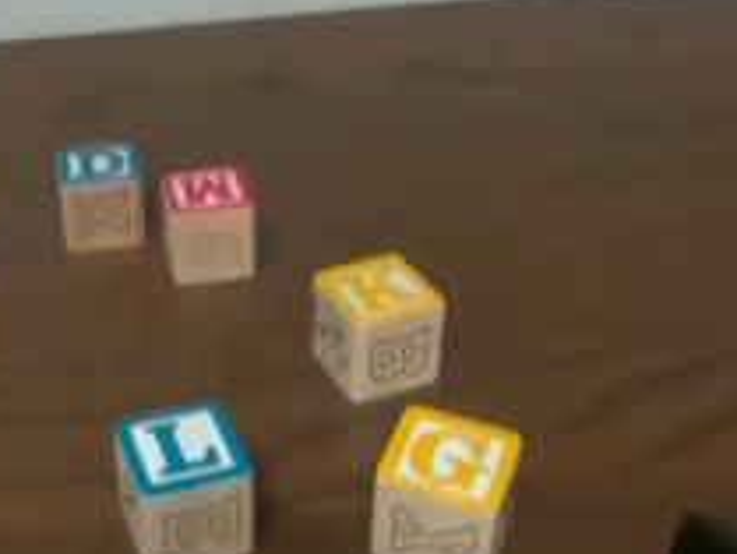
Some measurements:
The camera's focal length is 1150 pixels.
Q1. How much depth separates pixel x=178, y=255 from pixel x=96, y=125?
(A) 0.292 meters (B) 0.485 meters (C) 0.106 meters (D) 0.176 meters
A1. C

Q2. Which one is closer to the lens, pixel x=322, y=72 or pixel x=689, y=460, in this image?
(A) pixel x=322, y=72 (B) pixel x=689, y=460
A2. B

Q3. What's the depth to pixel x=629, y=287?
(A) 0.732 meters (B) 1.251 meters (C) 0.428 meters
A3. C

